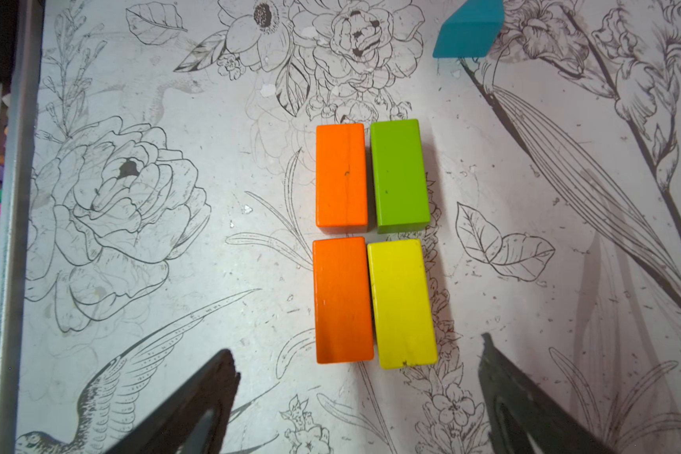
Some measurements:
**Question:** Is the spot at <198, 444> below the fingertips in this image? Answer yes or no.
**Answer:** Yes.

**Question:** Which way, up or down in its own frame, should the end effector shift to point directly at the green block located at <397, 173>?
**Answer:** up

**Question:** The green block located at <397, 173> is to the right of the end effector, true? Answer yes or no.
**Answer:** Yes.

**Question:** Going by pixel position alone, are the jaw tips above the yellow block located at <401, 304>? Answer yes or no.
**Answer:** No.

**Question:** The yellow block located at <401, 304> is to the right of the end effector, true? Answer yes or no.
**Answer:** Yes.

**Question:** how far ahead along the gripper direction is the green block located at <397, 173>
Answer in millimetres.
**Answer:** 87

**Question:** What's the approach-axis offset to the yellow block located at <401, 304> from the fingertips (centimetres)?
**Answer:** 4

